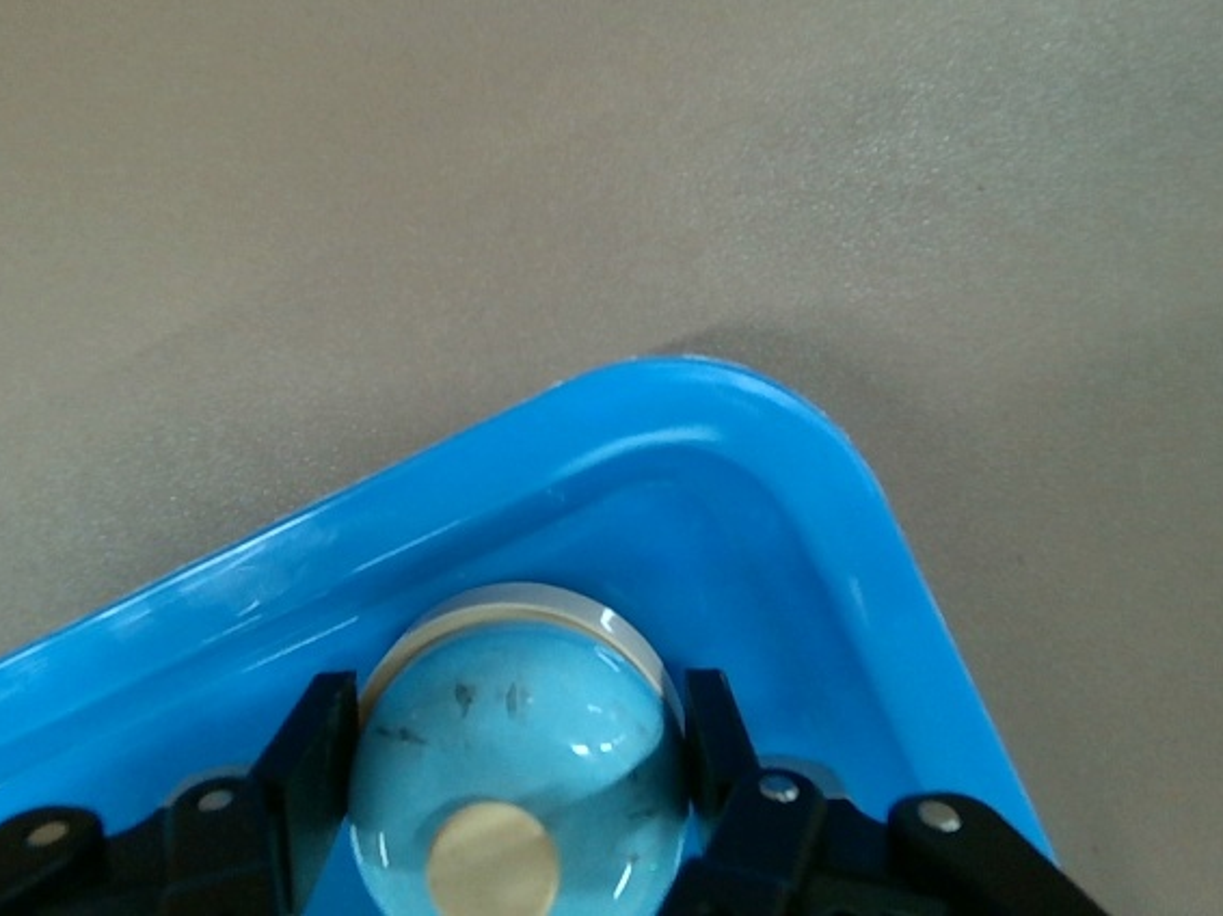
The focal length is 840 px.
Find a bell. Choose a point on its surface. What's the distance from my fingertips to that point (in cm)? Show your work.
Where the fingertips would meet: at (518, 705), depth ≈ 16.4 cm
Bell: at (521, 744), depth ≈ 12.6 cm
Ahead = object depth − fingertip depth = 12.6 − 16.4 = -3.8 cm
Right of the fingertips ≈ 0.3 cm
Down from the fingertips ≈ -0.8 cm
Total distance = √(ahead² + right² + down²) = √((-3.8)² + 0.3² + (-0.8)²) = 3.9 cm
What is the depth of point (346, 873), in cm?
17.2
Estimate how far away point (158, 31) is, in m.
0.17
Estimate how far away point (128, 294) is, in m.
0.17
